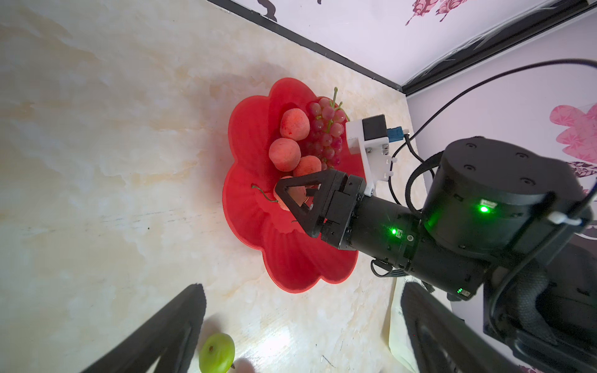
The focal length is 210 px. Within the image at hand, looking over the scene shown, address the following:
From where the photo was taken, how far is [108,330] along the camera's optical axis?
163 mm

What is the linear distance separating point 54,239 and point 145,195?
61 millimetres

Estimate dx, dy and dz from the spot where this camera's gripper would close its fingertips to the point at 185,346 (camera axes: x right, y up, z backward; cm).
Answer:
(-4.7, -1.4, 0.9)

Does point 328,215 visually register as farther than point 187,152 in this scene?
No

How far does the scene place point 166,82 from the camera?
222 millimetres

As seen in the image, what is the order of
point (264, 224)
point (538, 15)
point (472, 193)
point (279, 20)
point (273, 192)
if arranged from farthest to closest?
point (538, 15)
point (279, 20)
point (273, 192)
point (264, 224)
point (472, 193)

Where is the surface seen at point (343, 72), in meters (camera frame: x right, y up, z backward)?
(0.092, 0.214, -0.456)

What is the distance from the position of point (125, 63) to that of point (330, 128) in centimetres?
23.9

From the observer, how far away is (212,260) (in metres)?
0.220

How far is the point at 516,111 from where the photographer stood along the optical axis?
0.547m

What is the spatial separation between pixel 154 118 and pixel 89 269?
133mm

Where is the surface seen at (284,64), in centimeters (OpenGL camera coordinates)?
(-2.8, 17.4, -34.2)

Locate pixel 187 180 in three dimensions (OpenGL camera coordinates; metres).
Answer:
(-0.119, -0.003, -0.218)

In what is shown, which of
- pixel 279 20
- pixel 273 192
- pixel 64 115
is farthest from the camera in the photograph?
pixel 279 20

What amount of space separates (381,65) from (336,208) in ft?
1.783

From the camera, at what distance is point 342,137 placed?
34.5 centimetres

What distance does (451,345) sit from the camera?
64 millimetres

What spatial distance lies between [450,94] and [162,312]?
830 mm

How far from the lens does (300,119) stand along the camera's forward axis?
27.6cm

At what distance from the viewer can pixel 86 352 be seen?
0.154m

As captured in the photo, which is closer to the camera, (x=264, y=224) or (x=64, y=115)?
(x=64, y=115)

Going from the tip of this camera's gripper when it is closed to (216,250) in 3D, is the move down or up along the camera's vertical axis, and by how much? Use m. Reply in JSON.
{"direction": "down", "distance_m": 0.023}

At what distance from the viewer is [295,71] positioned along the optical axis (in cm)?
35.7

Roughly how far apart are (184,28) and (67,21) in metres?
0.099

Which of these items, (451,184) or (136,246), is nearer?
(451,184)

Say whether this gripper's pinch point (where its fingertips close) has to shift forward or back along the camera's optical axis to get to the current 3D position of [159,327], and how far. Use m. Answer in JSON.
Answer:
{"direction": "back", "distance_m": 0.022}

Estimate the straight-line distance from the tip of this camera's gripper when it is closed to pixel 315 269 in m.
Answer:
0.174
